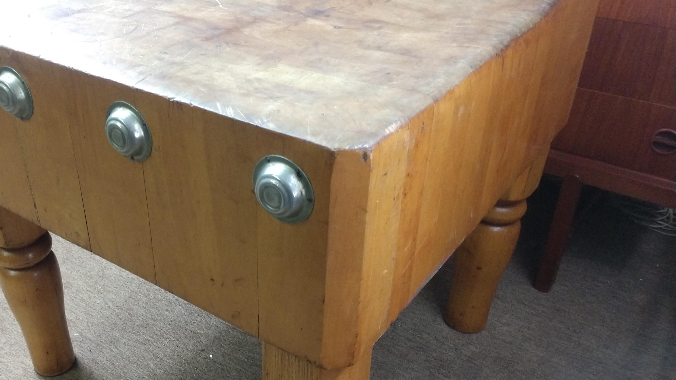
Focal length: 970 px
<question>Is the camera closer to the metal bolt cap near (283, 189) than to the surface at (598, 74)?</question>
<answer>yes</answer>
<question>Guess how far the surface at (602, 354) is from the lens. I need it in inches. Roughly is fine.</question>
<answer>Roughly 95 inches from the viewpoint.</answer>
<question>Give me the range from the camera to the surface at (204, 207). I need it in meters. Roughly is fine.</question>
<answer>Depth: 1.45 meters.</answer>
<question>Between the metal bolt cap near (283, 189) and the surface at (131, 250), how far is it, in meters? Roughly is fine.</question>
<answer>That's roughly 0.42 meters.</answer>
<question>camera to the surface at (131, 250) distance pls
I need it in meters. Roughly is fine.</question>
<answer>That's 1.63 meters.</answer>
